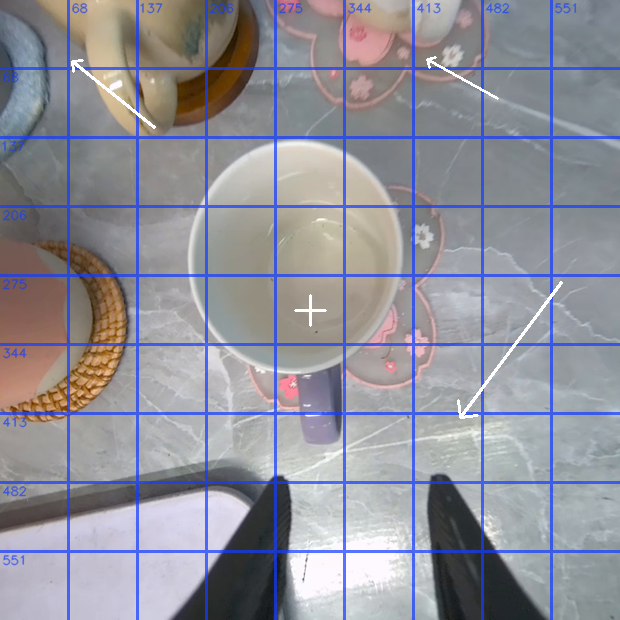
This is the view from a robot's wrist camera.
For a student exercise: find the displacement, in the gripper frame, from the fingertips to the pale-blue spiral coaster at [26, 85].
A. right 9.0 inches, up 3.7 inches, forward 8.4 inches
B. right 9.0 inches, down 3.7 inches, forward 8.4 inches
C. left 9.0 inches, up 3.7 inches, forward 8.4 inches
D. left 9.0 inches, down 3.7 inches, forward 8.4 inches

C

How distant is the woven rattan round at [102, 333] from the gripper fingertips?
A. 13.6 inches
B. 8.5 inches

B

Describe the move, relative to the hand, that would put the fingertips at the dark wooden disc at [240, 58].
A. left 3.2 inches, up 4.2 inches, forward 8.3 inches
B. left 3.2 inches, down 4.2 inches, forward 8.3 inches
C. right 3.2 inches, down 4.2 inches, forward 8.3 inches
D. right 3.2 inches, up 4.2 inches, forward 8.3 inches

A

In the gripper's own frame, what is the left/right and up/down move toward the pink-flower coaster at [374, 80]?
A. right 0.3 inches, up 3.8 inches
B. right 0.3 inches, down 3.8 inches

A

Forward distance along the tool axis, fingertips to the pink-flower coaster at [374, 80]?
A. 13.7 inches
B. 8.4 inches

B

